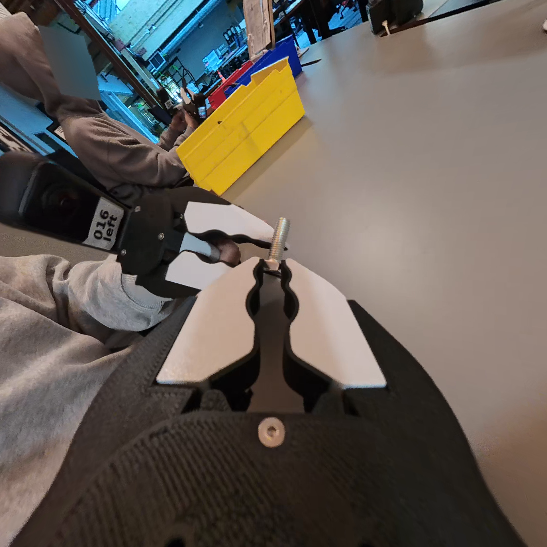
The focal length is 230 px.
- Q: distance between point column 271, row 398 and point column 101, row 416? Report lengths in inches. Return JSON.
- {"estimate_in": 5.8}
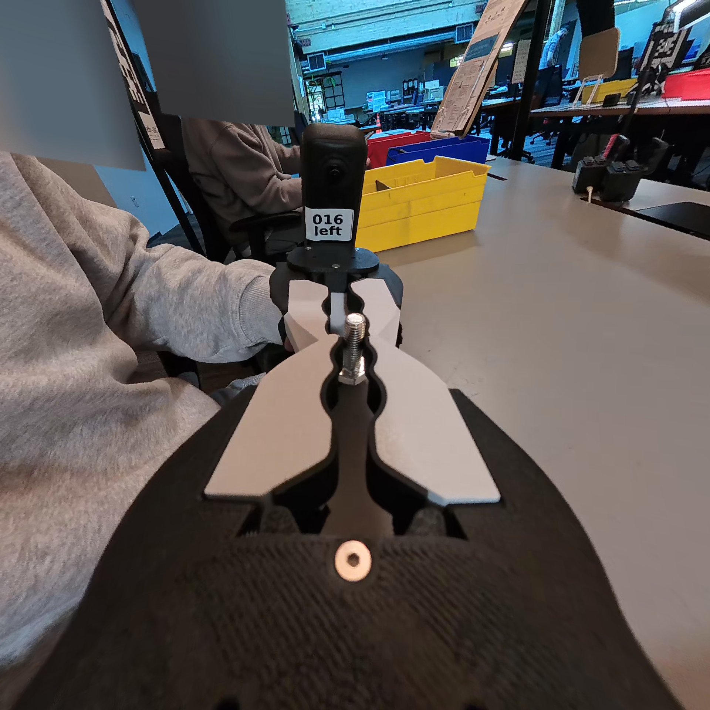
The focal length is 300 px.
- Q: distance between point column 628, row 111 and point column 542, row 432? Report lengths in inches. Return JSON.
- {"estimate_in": 99.1}
